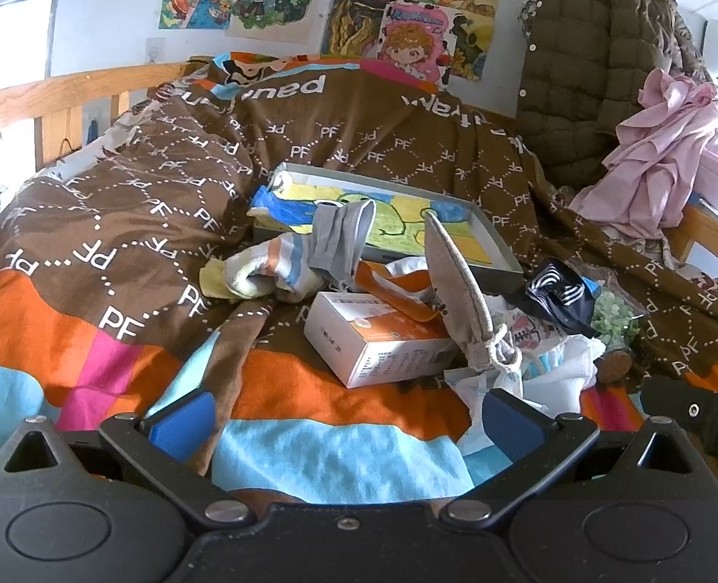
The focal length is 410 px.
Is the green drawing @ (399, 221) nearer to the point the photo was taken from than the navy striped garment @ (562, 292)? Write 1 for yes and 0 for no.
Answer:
0
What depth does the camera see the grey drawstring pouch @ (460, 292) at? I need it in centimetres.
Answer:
34 cm
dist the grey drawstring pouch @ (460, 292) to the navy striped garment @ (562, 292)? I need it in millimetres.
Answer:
145 mm
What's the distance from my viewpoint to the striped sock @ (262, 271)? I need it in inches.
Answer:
14 in
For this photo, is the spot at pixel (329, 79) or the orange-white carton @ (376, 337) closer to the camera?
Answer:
The orange-white carton @ (376, 337)
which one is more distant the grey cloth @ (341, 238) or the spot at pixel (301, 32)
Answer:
The spot at pixel (301, 32)
